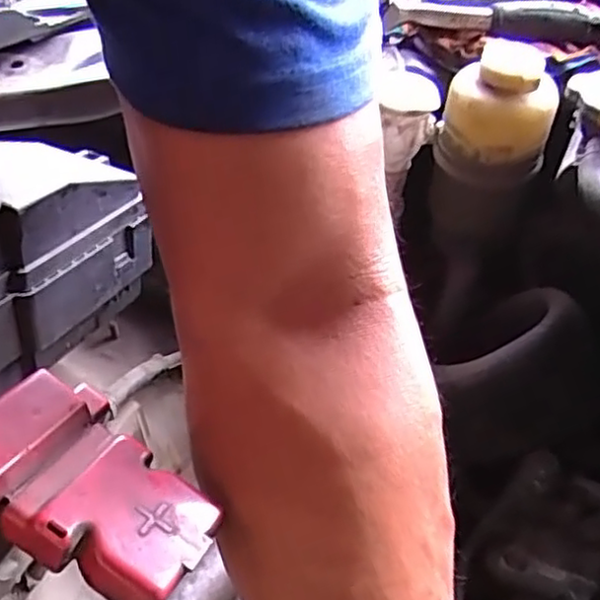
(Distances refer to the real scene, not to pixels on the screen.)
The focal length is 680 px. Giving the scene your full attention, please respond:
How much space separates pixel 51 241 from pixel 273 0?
191 mm

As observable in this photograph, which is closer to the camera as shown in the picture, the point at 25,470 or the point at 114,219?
the point at 25,470

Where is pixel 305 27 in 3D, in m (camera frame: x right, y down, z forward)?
(0.001, -0.082, 0.217)

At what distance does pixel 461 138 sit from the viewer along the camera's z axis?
482 millimetres

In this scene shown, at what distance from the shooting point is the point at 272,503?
9.86 inches

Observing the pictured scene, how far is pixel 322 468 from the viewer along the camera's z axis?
24.6 cm

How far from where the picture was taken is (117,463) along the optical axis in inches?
10.01

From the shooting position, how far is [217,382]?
10.57 inches

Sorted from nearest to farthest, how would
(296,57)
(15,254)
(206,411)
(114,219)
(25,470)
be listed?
1. (296,57)
2. (25,470)
3. (206,411)
4. (15,254)
5. (114,219)

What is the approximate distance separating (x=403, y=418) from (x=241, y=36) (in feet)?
0.465

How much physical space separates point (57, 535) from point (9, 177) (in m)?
0.231

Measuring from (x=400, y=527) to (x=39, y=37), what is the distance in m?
0.407

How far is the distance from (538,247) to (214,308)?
0.392m

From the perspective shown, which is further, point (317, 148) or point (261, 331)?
point (261, 331)

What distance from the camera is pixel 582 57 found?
0.507 meters

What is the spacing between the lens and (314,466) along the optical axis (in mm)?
247

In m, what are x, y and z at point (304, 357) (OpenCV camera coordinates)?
(0.002, 0.022, 0.257)

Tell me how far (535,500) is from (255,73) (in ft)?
1.223

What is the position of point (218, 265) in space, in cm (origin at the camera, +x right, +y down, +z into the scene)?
(-3.0, -1.2, 25.4)

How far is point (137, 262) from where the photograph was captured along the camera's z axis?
0.417 meters

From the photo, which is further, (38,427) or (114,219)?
(114,219)

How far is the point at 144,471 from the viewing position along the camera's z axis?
0.840 feet

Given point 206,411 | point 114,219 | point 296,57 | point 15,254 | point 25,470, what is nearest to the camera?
point 296,57
